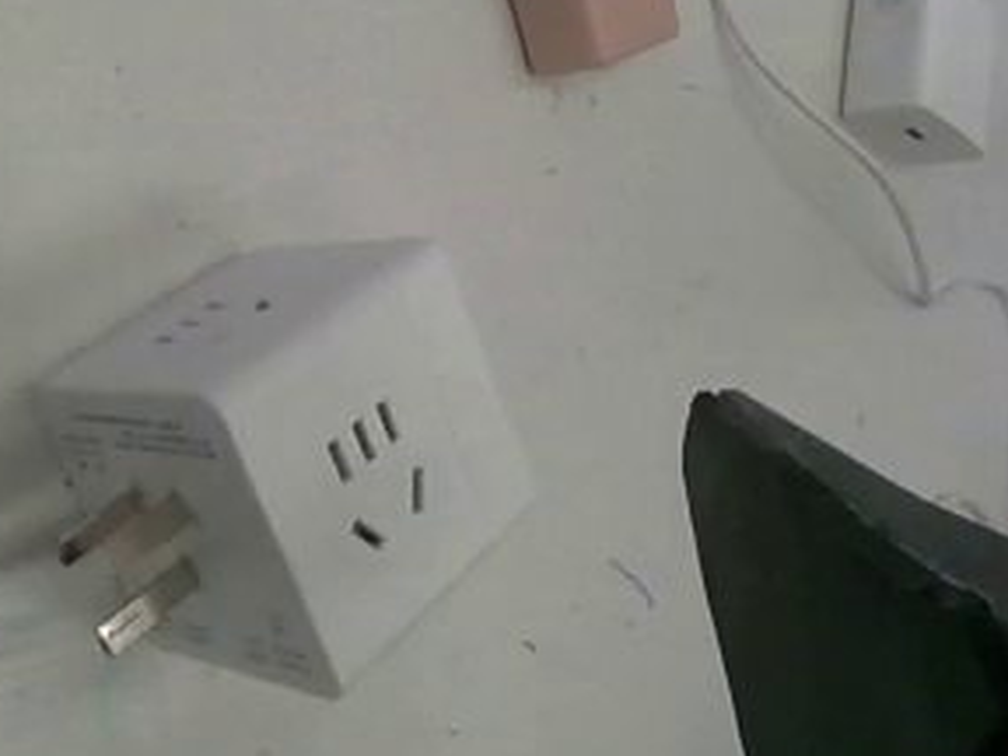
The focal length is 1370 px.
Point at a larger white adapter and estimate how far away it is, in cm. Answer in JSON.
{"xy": [288, 449], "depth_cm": 22.0}
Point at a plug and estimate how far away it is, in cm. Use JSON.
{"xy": [918, 36], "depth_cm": 45.5}
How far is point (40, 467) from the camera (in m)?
0.254
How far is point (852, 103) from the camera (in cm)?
46.7
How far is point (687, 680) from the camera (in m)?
0.388
